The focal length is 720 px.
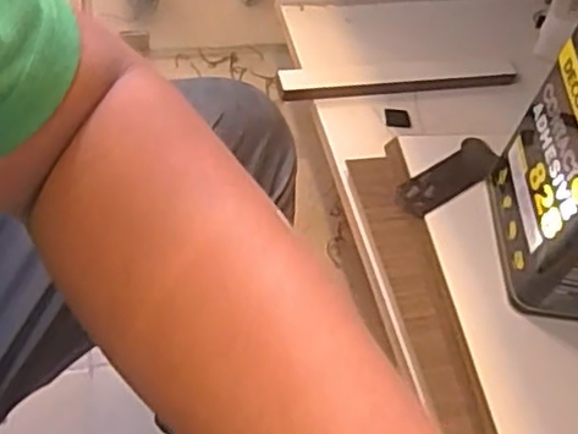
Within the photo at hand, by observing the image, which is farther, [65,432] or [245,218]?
[65,432]

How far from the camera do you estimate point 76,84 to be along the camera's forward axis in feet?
0.89

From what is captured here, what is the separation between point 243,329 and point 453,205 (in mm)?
579

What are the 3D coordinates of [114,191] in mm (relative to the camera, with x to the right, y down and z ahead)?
(-64, -10, 262)

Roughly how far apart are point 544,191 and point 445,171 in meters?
0.15

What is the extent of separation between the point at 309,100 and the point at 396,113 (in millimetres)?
111

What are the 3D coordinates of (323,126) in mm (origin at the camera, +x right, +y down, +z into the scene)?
(41, -113, 888)

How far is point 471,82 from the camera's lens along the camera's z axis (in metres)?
0.96

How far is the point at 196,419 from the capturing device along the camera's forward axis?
0.24m

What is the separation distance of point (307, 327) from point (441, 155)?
61.3 centimetres

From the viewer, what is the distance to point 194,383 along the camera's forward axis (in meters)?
0.24

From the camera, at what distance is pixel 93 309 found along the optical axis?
26.3 centimetres

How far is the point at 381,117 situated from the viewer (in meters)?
0.91

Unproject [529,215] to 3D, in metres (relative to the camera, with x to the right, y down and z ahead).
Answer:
(0.219, -0.005, 0.693)

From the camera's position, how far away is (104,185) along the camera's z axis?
0.26 m

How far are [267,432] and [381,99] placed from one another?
2.433 ft

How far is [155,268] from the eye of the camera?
0.26 metres

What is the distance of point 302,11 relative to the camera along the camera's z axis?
39.61 inches
